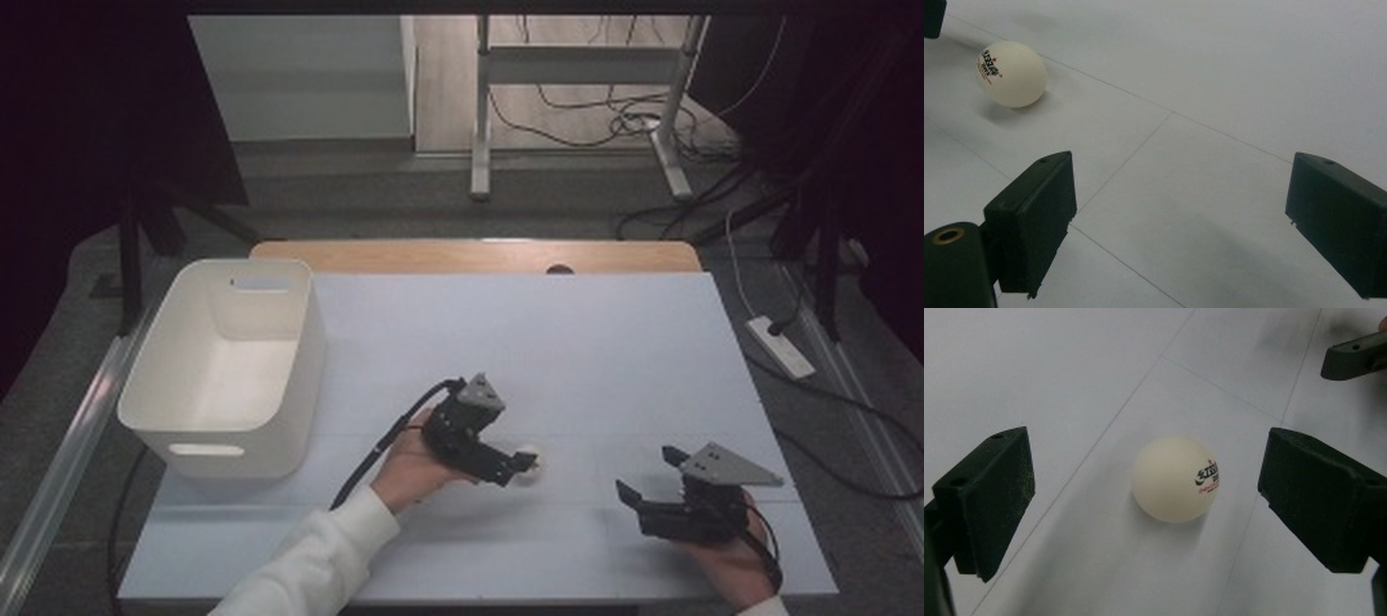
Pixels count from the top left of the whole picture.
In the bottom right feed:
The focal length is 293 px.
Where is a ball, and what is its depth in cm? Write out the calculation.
Position in the image: (1175, 480)
Endpoints: (1132, 479), (1219, 479)
Size in the image = 1219 - 1132 = 87 px
True size ≈ 3.8 cm
Depth = focal length · true size / size in the image = 293 · 3.8 / 87 = 12.8 cm
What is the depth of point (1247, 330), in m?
0.23
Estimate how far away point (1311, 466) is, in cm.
8.2
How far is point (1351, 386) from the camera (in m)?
0.22
